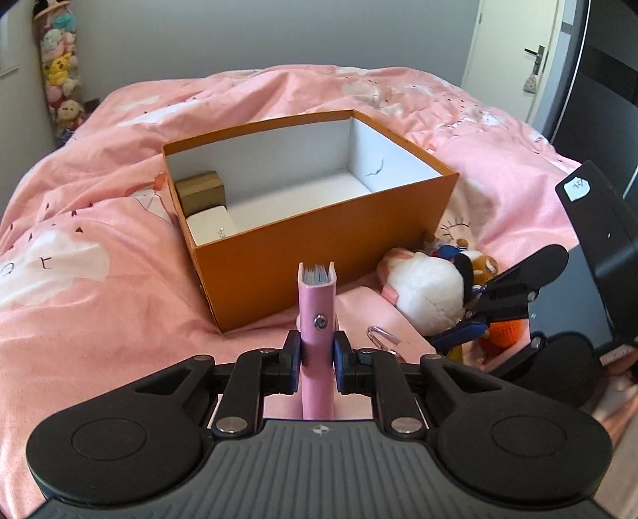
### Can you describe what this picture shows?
A black gripper holds a slim pink object over a bed with pink bedding, where an orange box with a white inside sits near some soft toys and a second black gripper.

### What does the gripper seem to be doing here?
It seems to be holding a slim pink item upright, perhaps to put it in the orange box.

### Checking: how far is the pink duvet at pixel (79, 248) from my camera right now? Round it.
0.23 m.

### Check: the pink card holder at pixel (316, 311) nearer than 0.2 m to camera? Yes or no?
Yes.

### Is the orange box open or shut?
Open

